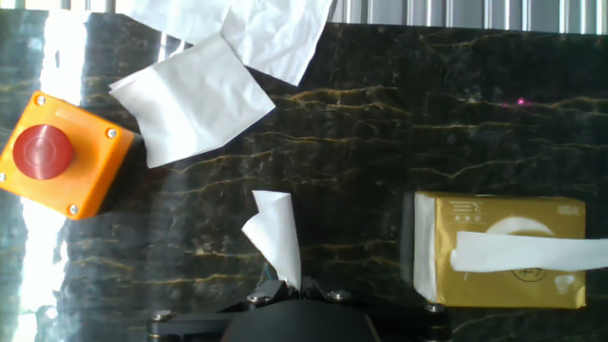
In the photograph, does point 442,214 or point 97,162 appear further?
point 442,214

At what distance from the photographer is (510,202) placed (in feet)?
1.19

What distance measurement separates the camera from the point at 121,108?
1.291ft

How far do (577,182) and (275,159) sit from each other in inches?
11.71

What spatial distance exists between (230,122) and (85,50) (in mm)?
147

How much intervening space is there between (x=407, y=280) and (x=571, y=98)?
0.800 feet

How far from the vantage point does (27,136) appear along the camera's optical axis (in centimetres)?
30.4

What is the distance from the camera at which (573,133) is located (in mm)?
427

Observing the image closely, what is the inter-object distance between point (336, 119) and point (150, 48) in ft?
0.60

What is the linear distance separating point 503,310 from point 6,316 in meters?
0.46

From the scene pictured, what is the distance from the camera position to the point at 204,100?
1.266 ft

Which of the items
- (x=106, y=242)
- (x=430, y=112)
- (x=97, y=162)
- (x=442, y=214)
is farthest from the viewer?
(x=430, y=112)

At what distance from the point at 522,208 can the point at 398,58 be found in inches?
6.93

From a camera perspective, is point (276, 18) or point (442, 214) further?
point (276, 18)

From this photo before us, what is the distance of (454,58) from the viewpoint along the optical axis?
42.1cm

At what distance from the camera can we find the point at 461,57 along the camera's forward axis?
0.42 metres

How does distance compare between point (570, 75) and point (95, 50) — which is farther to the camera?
point (570, 75)

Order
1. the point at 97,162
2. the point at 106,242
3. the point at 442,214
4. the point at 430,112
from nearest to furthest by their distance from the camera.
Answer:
the point at 97,162
the point at 442,214
the point at 106,242
the point at 430,112

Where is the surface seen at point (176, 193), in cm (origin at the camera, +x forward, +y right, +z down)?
(39.5, -12.0, 2.4)

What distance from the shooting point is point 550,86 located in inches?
16.81

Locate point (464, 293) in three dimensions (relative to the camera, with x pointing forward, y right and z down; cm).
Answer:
(35.5, 13.0, 10.4)

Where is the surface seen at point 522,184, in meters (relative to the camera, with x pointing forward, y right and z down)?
(0.421, 0.211, 0.017)

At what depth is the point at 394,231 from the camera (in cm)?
41.0
